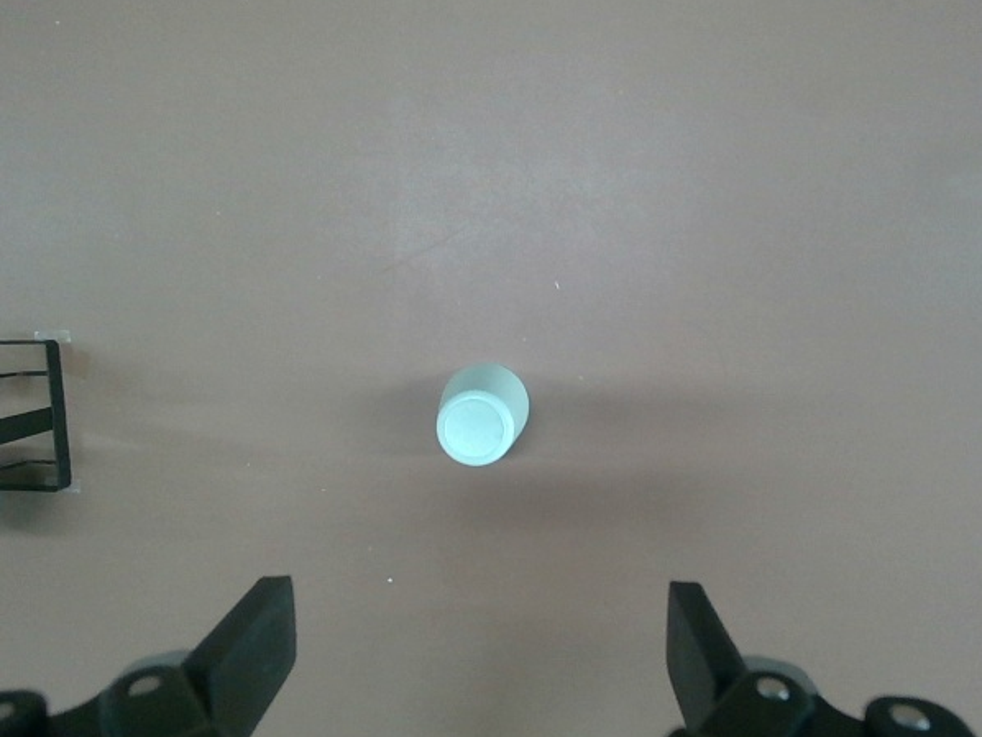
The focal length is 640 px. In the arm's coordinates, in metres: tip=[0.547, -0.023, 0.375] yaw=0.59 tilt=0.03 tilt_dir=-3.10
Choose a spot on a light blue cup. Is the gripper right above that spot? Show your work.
Light blue cup: pixel (483, 412)
Going straight down, the gripper lands at: (522, 394)
Offset right in the picture ≈ -0.026 m
Offset up in the picture ≈ -0.004 m
Picture right, in the arm's axes = (cos(yaw), sin(yaw)) = (cos(0.59), sin(0.59)) = (0.831, 0.556)
Picture up, in the arm's axes = (-sin(yaw), cos(yaw)) = (-0.556, 0.831)
Move = offset right × picture right + offset up × picture up = -0.026 × (0.831, 0.556) + (-0.004) × (-0.556, 0.831) = (-0.019, -0.018) m
Goal = tip + move = (0.547, -0.023) + (-0.019, -0.018) = (0.528, -0.041) m
Distance to move = √((-0.019)² + (-0.018)²) = 0.026 m
Lined up (within 0.02 m)? 0.026 ≥ 0.02, so no
